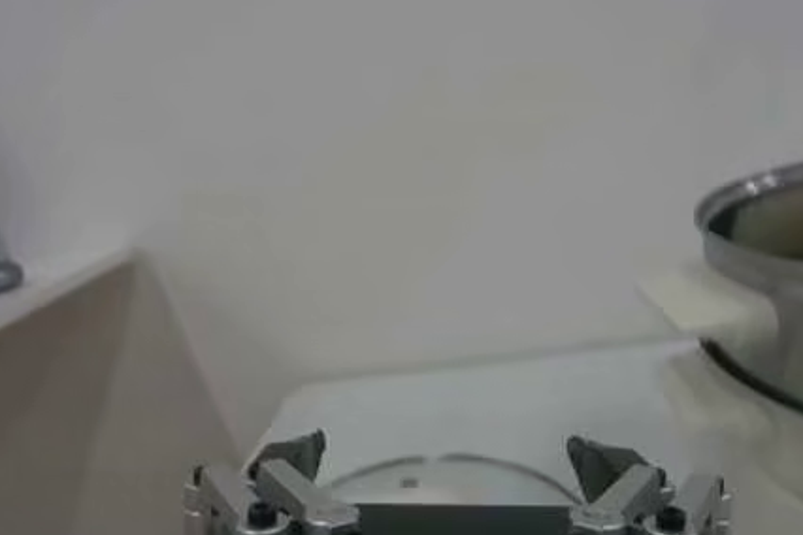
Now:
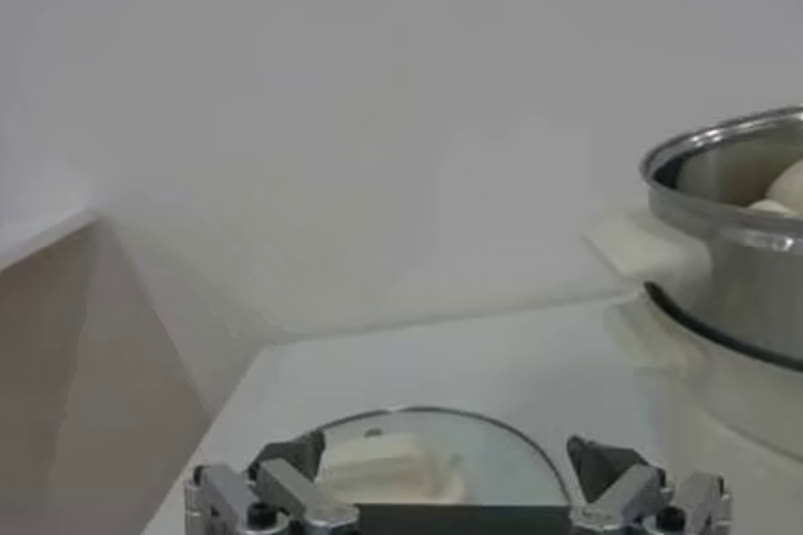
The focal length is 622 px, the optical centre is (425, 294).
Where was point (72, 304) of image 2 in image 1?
[107, 338]
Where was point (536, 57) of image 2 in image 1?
[577, 100]
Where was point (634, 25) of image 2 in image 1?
[677, 68]
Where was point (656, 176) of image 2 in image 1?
[711, 225]
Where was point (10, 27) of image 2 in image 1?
[61, 69]
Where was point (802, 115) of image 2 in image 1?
out of view
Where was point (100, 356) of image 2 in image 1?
[133, 391]
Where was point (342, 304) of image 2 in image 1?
[375, 344]
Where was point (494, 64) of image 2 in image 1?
[535, 107]
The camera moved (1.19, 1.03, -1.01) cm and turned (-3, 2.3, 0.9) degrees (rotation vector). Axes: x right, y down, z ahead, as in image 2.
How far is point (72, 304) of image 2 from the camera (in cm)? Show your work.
Match in image 1: (107, 338)
Lens distortion: small
Corrected for the turn = (107, 338) rotated by (3, -2.3, -0.9) degrees = (76, 311)
Disparity in y = 311 - 304 = 7 px, too small to triangulate
Depth by eye: about 80.6 cm
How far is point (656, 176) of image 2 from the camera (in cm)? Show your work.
Match in image 1: (711, 225)
Lens distortion: small
Corrected for the turn = (711, 225) rotated by (3, -2.3, -0.9) degrees = (682, 189)
Disparity in x = 682 - 656 = 26 px
Pixels from centre = 682 - 425 = 257 px
Depth = (focal length * move right - pixels from centre * move ahead) / disparity = (622 * 1.19 - 257 * (-1.01)) / 26 = (740.18 - (-259.57)) / 26 = 999.75 / 26 = 38.5 cm
